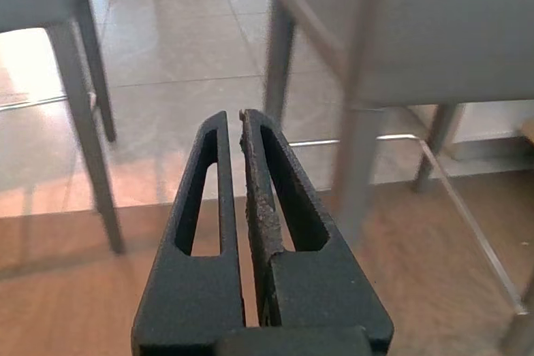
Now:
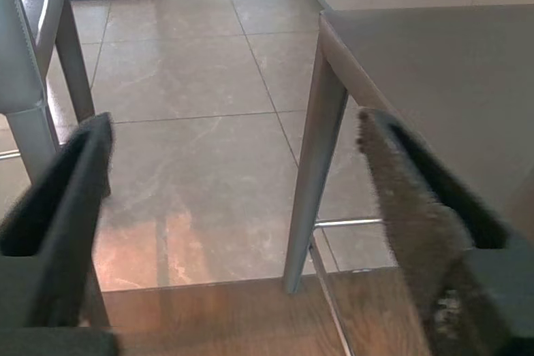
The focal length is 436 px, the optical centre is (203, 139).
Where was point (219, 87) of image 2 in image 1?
[210, 57]
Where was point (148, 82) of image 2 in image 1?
[147, 54]
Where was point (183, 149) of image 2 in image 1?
[178, 105]
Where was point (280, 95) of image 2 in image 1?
[264, 62]
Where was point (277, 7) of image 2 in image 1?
out of view
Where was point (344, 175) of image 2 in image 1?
[315, 121]
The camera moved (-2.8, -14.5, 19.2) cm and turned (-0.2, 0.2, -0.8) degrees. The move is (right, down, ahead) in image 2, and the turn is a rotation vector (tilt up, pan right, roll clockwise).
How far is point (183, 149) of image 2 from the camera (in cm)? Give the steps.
Same point in image 1: (178, 105)
Lens distortion: small
With the camera's turn undone = (178, 105) rotated by (0.2, -0.2, 0.8) degrees = (177, 103)
Parallax in y = 103 - 149 = -46 px
Pixels from centre = 103 - 139 = -36 px
Depth = (focal length × move down - pixels from centre × move ahead) / parallax = (436 × (-14.5) - (-36) × 19.2) / (-46) = (-6322 - (-691.2)) / (-46) = -5630.8 / (-46) = 122.4 cm
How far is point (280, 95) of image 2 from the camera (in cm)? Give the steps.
Same point in image 1: (264, 62)
Lens distortion: small
With the camera's turn undone = (264, 62) rotated by (0.2, -0.2, 0.8) degrees = (264, 61)
Parallax in y = 61 - 95 = -34 px
Pixels from centre = 61 - 139 = -78 px
Depth = (focal length × move down - pixels from centre × move ahead) / parallax = (436 × (-14.5) - (-78) × 19.2) / (-34) = (-6322 - (-1497.6)) / (-34) = -4824.4 / (-34) = 141.9 cm
